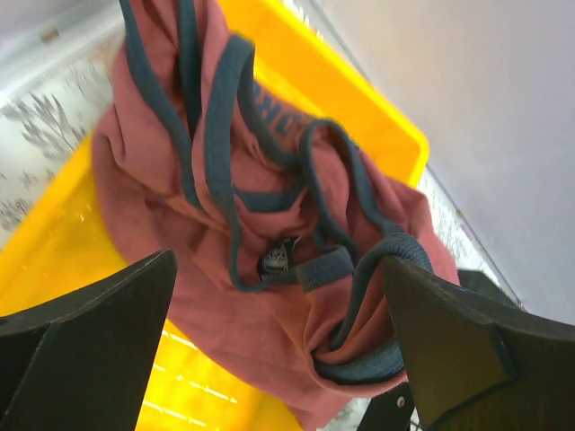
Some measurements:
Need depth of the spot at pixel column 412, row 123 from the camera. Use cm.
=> 43 cm.
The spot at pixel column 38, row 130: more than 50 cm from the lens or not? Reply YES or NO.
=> NO.
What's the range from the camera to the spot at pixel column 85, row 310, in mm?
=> 84 mm.
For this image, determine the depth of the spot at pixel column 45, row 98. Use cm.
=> 28 cm.
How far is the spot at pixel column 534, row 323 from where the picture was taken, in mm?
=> 76 mm.
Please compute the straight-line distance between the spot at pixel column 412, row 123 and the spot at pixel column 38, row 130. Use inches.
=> 15 in.
